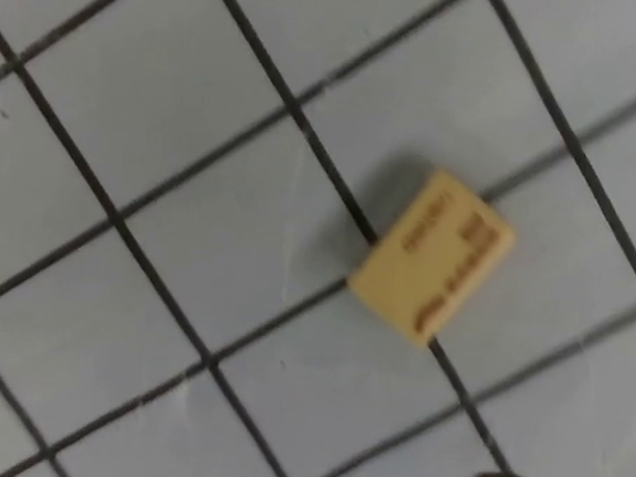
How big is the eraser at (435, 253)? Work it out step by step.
Real size: about 3.6 cm
Endpoints: (381, 319), (481, 200)
Size in the image = sqrt((481 - 381)^2 + (319 - 200)^2) = 155 px
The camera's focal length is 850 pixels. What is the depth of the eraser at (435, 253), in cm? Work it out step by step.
Depth = focal length * real size / size in the image = 850 * 3.6 / 155 = 19.7 cm
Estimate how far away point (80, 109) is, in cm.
20.6
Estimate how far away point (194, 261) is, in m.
0.21
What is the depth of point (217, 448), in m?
0.23
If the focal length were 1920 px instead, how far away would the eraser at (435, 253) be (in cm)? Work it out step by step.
Depth = focal length * real size / size in the image = 1920 * 3.6 / 155 = 44.6 cm
